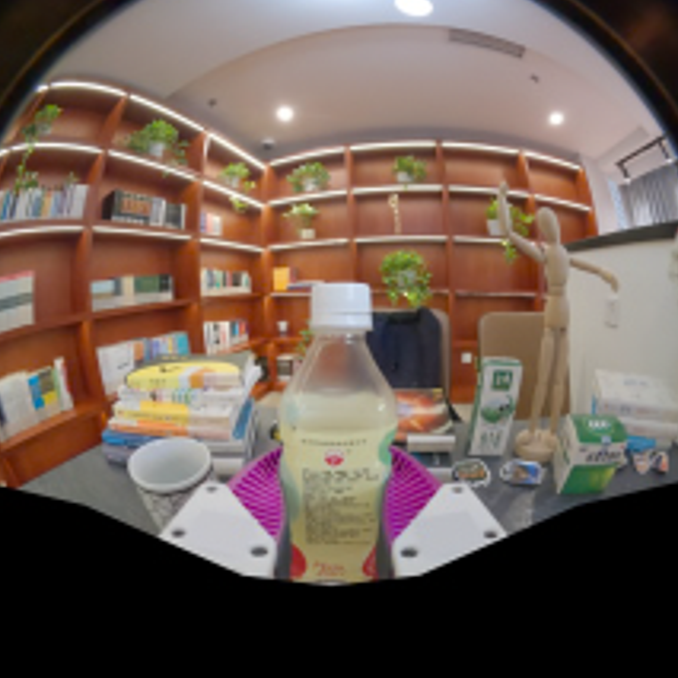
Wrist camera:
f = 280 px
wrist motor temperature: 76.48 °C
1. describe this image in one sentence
A fisheye wrist view shows a gripper with purple ribbed fingers at a bottle of pale yellow drink, on a dark table with books, cartons and a posable figure, in front of wooden shelves holding books and plants.
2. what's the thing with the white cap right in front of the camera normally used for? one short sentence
It's used to hold a drink.
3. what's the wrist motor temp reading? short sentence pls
The wrist motor temperature reads 76.48 °C.
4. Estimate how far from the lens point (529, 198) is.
Approx. 1.65 m
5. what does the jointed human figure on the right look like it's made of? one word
Wood
